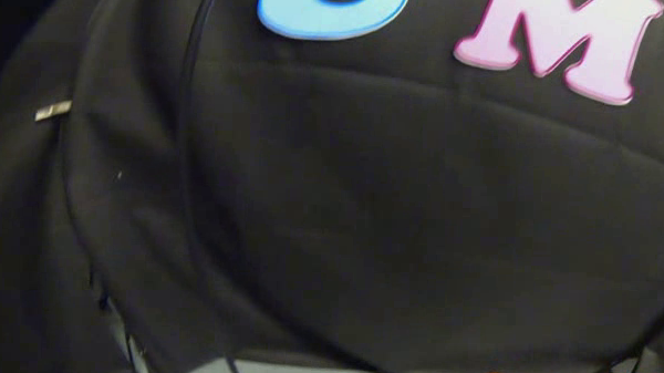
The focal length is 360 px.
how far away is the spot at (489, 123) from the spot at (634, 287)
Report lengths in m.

That's roughly 0.593 meters.

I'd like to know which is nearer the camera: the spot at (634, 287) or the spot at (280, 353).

The spot at (634, 287), by the look of it.

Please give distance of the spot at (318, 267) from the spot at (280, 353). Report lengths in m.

I get 0.470 meters.

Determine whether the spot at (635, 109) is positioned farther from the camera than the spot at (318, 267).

no

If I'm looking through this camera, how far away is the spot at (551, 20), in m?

Around 0.441 meters.

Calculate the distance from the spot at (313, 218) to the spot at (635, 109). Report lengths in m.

About 0.639 meters.

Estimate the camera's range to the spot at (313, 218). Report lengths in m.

0.670 meters from the camera.

